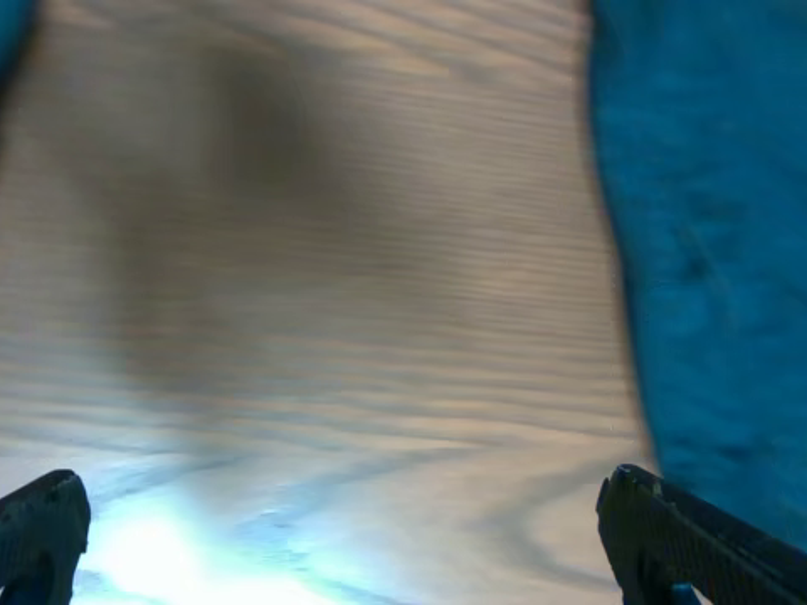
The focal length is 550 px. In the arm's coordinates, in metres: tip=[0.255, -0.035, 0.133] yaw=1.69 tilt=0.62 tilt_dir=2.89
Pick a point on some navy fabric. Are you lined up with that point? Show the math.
Navy fabric: pixel (735, 83)
Going straight down, the gripper lands at: (256, 420)
Offset right in the image ~ 0.273 m
Offset up in the image ~ 0.192 m
Image right, in the arm's axes = (cos(yaw), sin(yaw)) = (cos(1.69), sin(1.69)) = (-0.119, 0.993)
Image up, in the arm's axes = (-sin(yaw), cos(yaw)) = (-0.993, -0.119)
Move = offset right * image right + offset up * image up = 0.273 * (-0.119, 0.993) + 0.192 * (-0.993, -0.119) = (-0.223, 0.248) m
New position = tip + move = (0.255, -0.035) + (-0.223, 0.248) = (0.032, 0.213) m
Distance to move = sqrt((-0.223)**2 + 0.248**2) = 0.334 m
Lined up (within 0.02 m)? 0.334 >= 0.02, so no
